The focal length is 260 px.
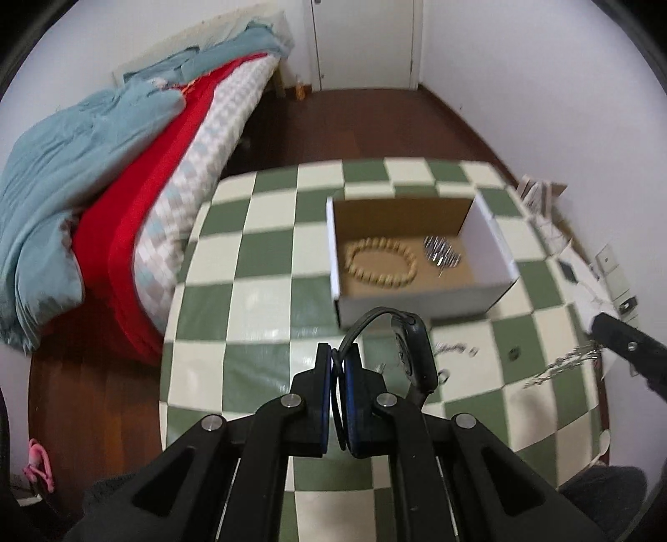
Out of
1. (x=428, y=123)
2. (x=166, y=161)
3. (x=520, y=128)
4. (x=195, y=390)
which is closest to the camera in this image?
(x=195, y=390)

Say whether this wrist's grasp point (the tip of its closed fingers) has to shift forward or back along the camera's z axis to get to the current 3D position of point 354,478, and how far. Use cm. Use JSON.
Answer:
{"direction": "forward", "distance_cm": 6.3}

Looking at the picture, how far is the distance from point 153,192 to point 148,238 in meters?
0.113

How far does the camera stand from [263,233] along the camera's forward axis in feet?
1.140

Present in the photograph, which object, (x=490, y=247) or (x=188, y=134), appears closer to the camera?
(x=490, y=247)

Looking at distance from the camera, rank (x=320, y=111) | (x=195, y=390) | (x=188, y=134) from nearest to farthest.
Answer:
(x=195, y=390) < (x=188, y=134) < (x=320, y=111)

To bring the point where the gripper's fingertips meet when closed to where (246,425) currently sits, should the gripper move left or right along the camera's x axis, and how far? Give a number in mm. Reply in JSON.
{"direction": "left", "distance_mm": 25}

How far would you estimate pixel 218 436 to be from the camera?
2.10 inches

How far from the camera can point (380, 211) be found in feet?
0.944

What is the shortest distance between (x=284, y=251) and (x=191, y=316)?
0.492 ft

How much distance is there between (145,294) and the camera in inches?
12.84

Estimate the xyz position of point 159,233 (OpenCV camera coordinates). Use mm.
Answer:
(-298, -84, 354)

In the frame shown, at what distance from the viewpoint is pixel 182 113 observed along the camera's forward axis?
582 millimetres

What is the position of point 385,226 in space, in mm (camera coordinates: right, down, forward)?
(63, -70, 309)

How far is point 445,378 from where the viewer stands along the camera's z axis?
0.777 ft

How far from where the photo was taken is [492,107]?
947mm

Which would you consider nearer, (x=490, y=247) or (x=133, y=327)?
(x=490, y=247)

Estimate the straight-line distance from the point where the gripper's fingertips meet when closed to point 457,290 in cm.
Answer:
14.1

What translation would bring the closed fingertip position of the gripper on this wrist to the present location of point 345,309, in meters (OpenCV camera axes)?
(0.009, -0.010, 0.100)

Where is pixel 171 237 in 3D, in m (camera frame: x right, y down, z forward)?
(-0.280, -0.077, 0.367)

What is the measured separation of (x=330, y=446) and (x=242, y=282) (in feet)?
0.714

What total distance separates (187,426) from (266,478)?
0.857 ft

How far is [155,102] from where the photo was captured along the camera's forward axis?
47.8 cm

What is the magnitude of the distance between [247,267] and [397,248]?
193 millimetres

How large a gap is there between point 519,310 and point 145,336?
60.1 centimetres

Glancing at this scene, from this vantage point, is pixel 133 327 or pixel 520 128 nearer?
pixel 133 327

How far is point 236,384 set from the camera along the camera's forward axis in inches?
9.68
